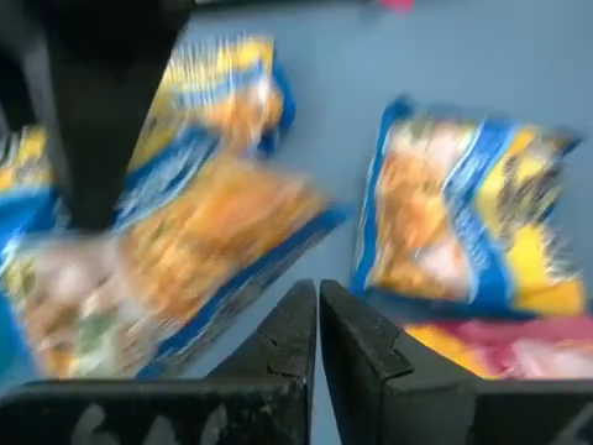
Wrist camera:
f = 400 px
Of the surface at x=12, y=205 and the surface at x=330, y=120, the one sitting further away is the surface at x=330, y=120.
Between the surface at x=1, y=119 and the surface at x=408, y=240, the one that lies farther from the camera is the surface at x=408, y=240.
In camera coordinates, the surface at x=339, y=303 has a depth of 8.8 cm.
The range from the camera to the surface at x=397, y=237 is 22.3 cm.
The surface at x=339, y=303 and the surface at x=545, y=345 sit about 13.3 cm from each other.
